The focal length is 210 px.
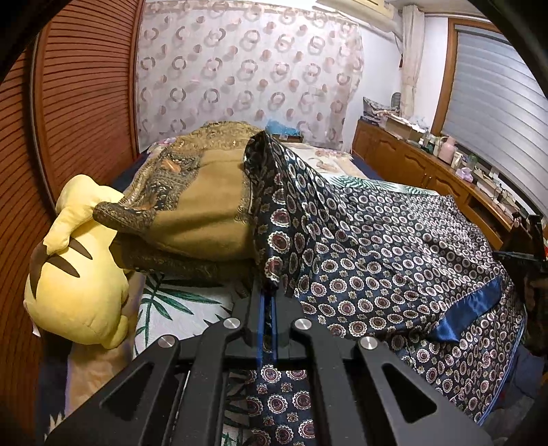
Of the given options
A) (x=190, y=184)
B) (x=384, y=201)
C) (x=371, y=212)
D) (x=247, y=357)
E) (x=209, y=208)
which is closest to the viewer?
(x=247, y=357)

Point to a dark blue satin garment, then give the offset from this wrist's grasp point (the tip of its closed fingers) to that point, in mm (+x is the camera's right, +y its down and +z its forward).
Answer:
[393, 260], offset (140, -2, 74)

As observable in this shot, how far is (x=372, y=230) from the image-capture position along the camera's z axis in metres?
0.253

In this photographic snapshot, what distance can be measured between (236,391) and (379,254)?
19.3cm

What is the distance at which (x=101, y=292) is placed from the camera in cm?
27.3

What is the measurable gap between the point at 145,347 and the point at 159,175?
0.165 m

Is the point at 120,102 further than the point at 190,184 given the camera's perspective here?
Yes

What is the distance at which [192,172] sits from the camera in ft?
0.743

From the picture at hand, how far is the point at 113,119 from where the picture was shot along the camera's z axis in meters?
0.648

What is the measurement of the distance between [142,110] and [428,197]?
7.147ft

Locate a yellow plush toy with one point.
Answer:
[75, 270]

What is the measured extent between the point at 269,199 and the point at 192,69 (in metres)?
1.970

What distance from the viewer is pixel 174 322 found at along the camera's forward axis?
0.138m

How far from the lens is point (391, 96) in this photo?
5.732 ft

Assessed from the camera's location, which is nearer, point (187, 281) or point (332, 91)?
point (187, 281)

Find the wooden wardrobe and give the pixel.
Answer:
(78, 113)

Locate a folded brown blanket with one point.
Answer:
(202, 209)

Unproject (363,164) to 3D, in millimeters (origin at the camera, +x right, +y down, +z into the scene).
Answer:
(698, -490, 1384)

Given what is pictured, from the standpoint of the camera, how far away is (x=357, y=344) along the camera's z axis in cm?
6.4

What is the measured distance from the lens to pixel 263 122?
6.033 ft

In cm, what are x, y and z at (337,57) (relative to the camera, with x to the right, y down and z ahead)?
(67.1, -167.4, 145.0)
